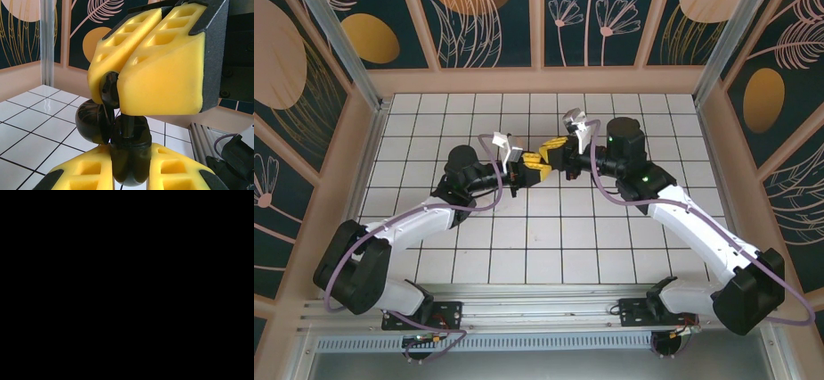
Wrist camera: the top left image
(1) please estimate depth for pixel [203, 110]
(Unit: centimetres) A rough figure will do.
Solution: 7 cm
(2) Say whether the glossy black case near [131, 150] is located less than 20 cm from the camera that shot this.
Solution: yes
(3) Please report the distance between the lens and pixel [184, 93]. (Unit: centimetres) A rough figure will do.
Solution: 6 cm
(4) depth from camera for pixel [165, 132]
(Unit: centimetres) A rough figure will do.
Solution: 61 cm
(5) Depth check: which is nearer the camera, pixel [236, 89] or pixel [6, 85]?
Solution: pixel [236, 89]
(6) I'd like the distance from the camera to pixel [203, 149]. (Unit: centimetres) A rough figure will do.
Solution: 55 cm
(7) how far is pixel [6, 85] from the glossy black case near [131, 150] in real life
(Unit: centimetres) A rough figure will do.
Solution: 69 cm
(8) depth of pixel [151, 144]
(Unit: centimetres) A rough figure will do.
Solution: 7 cm
